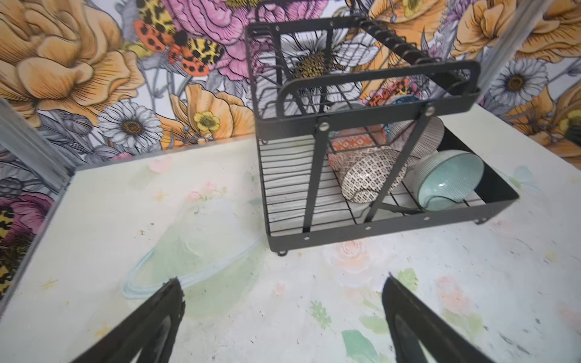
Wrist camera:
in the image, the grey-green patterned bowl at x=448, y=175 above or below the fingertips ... above
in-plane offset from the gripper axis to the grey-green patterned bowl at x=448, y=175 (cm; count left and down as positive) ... (-31.1, 8.2)
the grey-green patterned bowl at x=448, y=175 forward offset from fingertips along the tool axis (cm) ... 27.1
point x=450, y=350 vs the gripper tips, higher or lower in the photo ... lower
